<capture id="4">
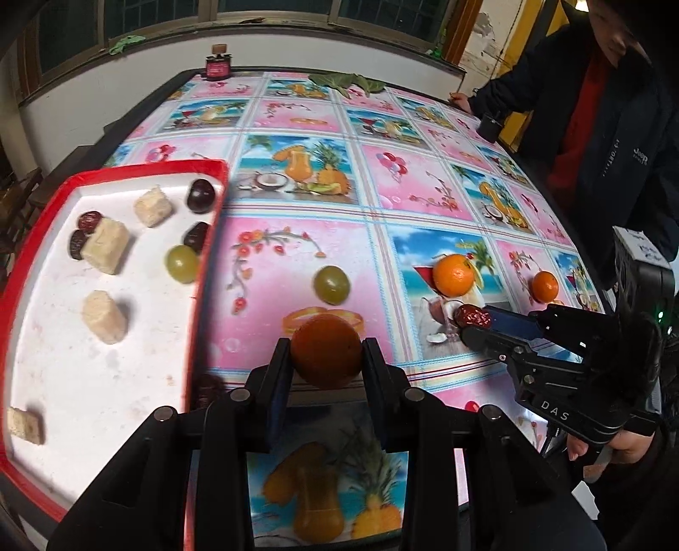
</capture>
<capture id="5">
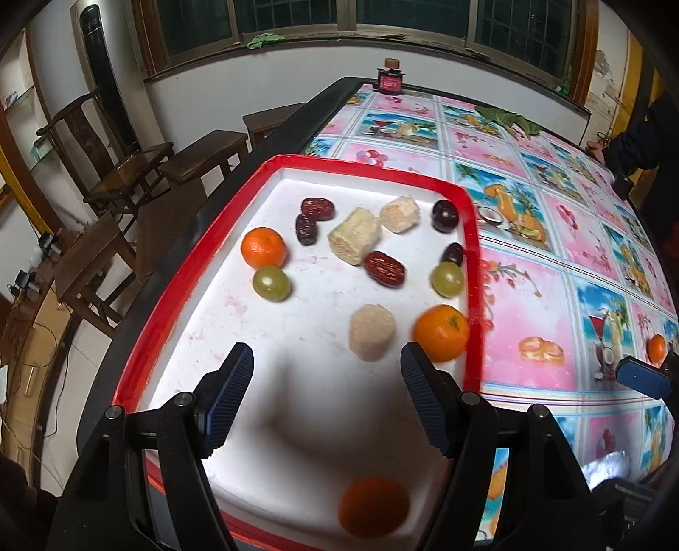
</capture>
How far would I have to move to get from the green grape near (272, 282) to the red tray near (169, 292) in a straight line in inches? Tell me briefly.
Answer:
It comes to 3.0in.
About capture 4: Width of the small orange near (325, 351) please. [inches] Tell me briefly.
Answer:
I'd put it at 1.2in.
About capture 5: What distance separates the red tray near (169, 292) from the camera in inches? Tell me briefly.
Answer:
Roughly 6.3in.
